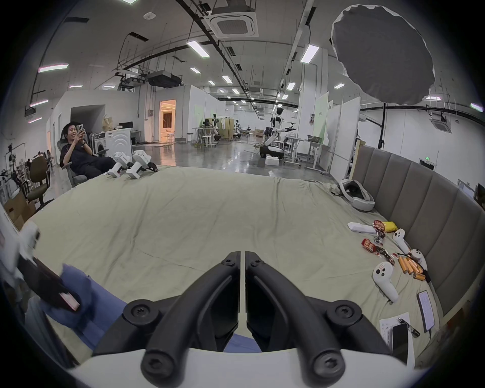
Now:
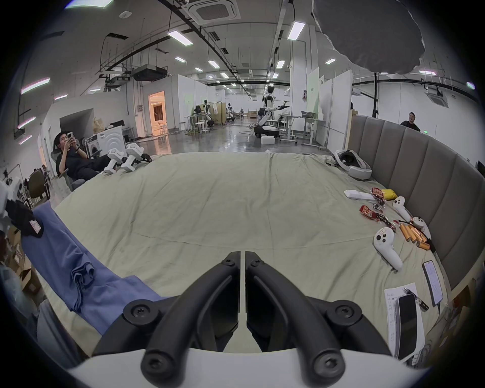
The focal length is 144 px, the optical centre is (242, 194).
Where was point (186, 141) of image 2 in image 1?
[191, 152]
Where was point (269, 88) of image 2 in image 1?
[278, 109]
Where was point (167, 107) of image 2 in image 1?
[176, 116]
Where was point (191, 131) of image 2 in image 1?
[197, 143]
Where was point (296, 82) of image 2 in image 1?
[305, 105]
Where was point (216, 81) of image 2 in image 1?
[227, 96]
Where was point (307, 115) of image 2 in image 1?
[313, 139]
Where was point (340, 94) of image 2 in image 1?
[347, 121]
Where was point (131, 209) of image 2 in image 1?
[134, 221]
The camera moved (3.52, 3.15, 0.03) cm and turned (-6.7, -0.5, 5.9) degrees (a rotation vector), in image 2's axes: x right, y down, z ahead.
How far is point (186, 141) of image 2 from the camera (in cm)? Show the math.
Same point in image 1: (191, 152)
Lens distortion: too large to triangulate
Estimated depth ≈ 415.6 cm
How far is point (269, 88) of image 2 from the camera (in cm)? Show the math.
Same point in image 1: (278, 109)
Lens distortion: too large to triangulate
Estimated depth ≈ 321.6 cm
